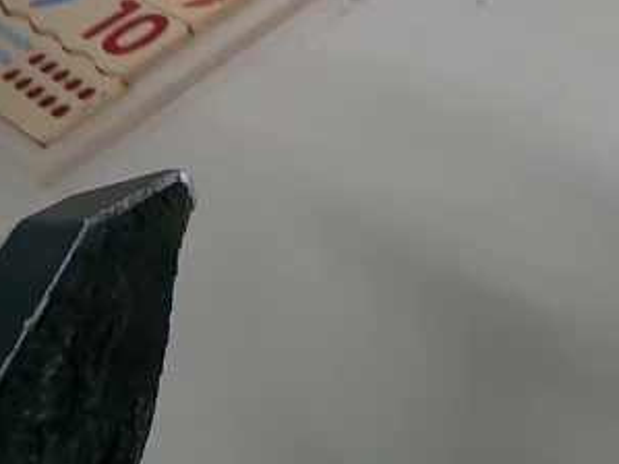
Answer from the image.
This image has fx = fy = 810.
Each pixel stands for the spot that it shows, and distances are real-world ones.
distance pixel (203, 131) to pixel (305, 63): 3.6 centimeters
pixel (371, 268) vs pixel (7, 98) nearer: pixel (371, 268)
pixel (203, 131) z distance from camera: 22.0 centimeters
